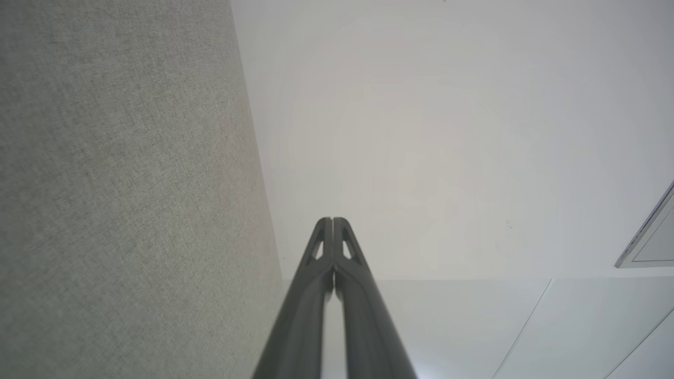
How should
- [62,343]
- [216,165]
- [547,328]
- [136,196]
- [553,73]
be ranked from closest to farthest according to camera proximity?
[62,343] → [136,196] → [216,165] → [553,73] → [547,328]

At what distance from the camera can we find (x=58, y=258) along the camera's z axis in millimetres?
124

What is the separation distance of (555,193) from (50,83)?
2.538ft

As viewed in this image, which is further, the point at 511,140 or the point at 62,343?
the point at 511,140

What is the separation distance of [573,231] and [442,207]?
320mm

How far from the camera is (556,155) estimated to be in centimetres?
52.0

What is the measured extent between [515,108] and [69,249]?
2.051 feet

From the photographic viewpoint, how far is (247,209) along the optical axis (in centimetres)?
34.9

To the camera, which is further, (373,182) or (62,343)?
(373,182)

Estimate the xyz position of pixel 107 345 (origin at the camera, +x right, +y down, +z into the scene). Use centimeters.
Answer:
(-13.5, 9.7, 14.8)

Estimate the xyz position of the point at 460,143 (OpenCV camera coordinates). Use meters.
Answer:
(0.265, -0.082, 0.543)

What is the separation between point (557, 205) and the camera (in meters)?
0.574

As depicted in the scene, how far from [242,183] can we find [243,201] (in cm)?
2.3

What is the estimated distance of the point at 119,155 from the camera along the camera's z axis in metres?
0.157

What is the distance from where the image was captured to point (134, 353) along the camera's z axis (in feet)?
0.546

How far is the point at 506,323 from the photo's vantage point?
856mm

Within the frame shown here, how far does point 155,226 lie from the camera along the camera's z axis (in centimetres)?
18.5

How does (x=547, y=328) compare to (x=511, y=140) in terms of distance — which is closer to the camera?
(x=511, y=140)

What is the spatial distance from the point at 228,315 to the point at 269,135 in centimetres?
40.0

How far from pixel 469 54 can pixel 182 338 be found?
565 mm

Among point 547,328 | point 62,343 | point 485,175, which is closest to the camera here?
point 62,343

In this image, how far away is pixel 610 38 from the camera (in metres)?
0.404

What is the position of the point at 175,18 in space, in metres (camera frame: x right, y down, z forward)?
(-0.131, -0.136, 0.209)
